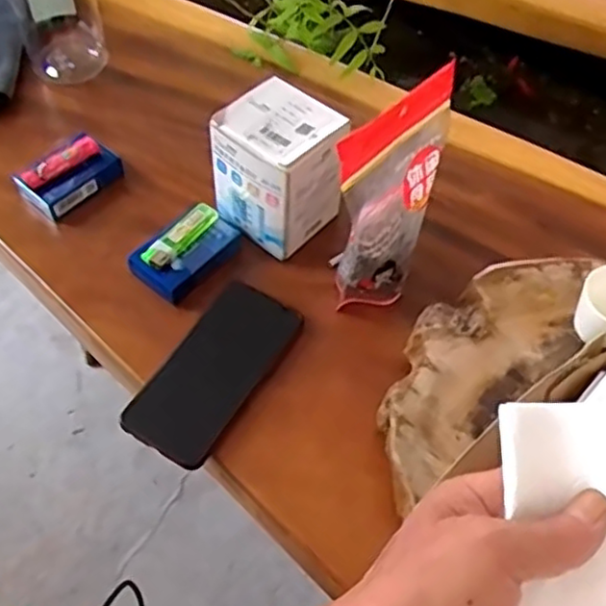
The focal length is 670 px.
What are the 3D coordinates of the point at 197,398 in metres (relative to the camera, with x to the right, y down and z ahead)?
(-0.083, 0.075, 0.520)

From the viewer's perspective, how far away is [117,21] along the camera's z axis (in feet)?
2.52

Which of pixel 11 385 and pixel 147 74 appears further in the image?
pixel 11 385

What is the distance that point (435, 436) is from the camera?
18.85 inches

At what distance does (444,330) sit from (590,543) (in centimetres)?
26.2

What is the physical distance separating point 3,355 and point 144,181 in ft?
2.77

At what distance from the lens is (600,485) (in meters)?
0.29

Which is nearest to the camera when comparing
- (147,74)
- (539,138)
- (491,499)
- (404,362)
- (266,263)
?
(491,499)

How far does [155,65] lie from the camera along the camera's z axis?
783mm

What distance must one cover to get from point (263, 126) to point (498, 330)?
249 millimetres

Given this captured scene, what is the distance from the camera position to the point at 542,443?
298 millimetres

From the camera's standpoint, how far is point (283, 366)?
21.57 inches

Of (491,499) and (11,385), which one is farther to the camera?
(11,385)

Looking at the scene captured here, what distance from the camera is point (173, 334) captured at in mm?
583

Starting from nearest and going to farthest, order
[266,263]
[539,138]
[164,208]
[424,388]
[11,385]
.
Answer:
[424,388] → [266,263] → [164,208] → [539,138] → [11,385]

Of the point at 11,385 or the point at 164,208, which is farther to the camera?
the point at 11,385

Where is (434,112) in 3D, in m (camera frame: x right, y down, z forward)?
(0.093, -0.137, 0.500)

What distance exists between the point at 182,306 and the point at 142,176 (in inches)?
6.80

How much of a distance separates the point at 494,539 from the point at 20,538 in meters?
1.13

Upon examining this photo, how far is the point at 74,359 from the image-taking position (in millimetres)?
1381

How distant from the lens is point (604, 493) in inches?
11.56

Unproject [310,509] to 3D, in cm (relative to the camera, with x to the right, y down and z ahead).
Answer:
(0.5, 15.3, 49.5)

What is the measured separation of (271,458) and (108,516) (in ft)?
2.74
